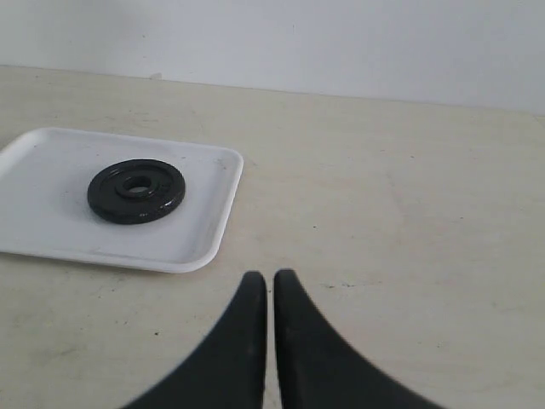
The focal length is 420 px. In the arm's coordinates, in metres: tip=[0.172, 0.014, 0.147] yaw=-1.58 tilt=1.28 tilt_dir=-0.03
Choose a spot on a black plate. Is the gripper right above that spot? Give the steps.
Black plate: at (137, 191)
Spot straight below the gripper: below the picture
Gap right in the picture ≈ -0.120 m
Gap up in the picture ≈ 0.264 m
Picture right, in the arm's axes = (cos(yaw), sin(yaw)) = (cos(-1.58), sin(-1.58)) = (-0.009, -1.000)
Picture up, in the arm's axes = (-sin(yaw), cos(yaw)) = (1.000, -0.009)
Move = gap right · picture right + gap up · picture up = -0.120 · (-0.009, -1.000) + 0.264 · (1.000, -0.009) = (0.265, 0.118) m
Target = tip + move = (0.172, 0.014) + (0.265, 0.118) = (0.437, 0.132) m
Length of the move = √(0.265² + 0.118²) = 0.290 m
Lined up (within 0.02 m)? 0.290 ≥ 0.02, so no
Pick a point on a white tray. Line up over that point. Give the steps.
White tray: at (51, 221)
Spot straight below the gripper: below the picture
Gap right in the picture ≈ -0.185 m
Gap up in the picture ≈ 0.215 m
Picture right, in the arm's axes = (cos(yaw), sin(yaw)) = (cos(-1.58), sin(-1.58)) = (-0.009, -1.000)
Picture up, in the arm's axes = (-sin(yaw), cos(yaw)) = (1.000, -0.009)
Move = gap right · picture right + gap up · picture up = -0.185 · (-0.009, -1.000) + 0.215 · (1.000, -0.009) = (0.217, 0.183) m
Target = tip + move = (0.172, 0.014) + (0.217, 0.183) = (0.389, 0.197) m
Length of the move = √(0.217² + 0.183²) = 0.284 m
Lined up already (within 0.02 m)? 0.284 ≥ 0.02, so no
